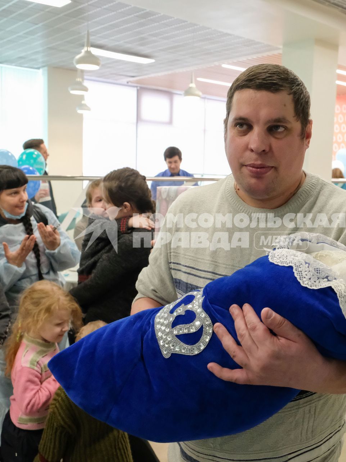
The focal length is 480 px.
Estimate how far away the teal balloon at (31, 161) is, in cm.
459.0
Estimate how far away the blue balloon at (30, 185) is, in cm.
337.7
